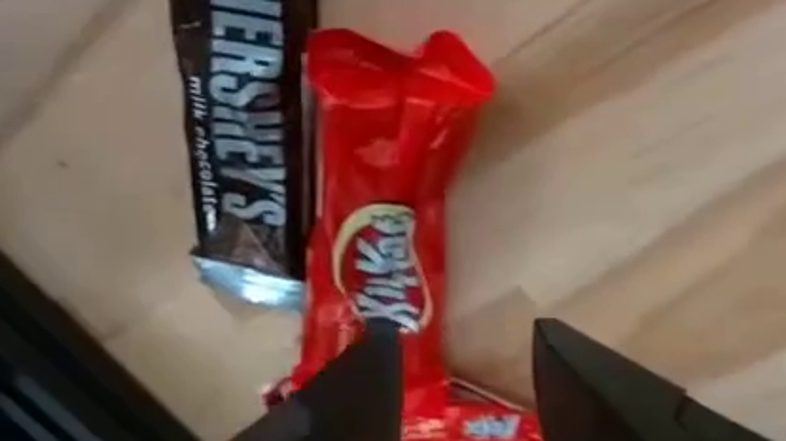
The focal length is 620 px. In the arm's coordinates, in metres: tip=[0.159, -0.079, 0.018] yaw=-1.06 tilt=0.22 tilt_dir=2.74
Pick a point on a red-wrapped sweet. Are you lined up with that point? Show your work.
Red-wrapped sweet: pixel (379, 250)
Spot straight below the gripper: (482, 261)
Offset right in the image ≈ -0.019 m
Offset up in the image ≈ 0.009 m
Image right, in the arm's axes = (cos(yaw), sin(yaw)) = (cos(-1.06), sin(-1.06)) = (0.489, -0.872)
Image up, in the arm's axes = (-sin(yaw), cos(yaw)) = (0.872, 0.489)
Move = offset right × image right + offset up × image up = -0.019 × (0.489, -0.872) + 0.009 × (0.872, 0.489) = (-0.001, 0.021) m
Goal = tip + move = (0.159, -0.079) + (-0.001, 0.021) = (0.158, -0.058) m
Length of the move = √((-0.001)² + 0.021²) = 0.021 m
Lined up (within 0.02 m)? 0.021 ≥ 0.02, so no
